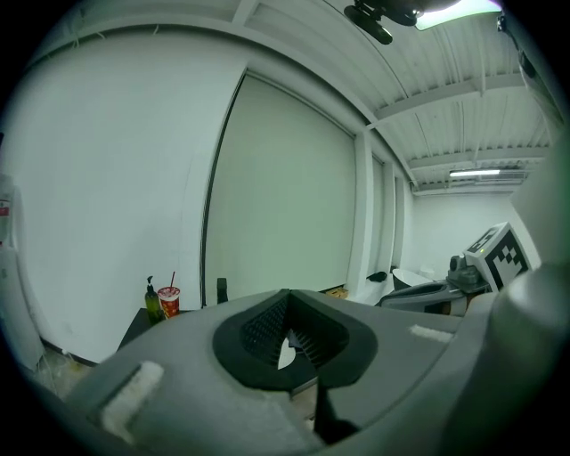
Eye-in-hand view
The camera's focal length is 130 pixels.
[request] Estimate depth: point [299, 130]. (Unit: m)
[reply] Estimated at 1.079 metres.
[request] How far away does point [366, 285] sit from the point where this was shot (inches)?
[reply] Point [366, 285] sits about 66.1 inches away.
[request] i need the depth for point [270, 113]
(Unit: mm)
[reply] 924 millimetres.
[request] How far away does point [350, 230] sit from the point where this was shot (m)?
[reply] Around 1.495 metres.
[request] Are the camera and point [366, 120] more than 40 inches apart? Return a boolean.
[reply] True
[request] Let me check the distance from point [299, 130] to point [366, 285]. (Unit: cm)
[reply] It comes to 213.0 centimetres.
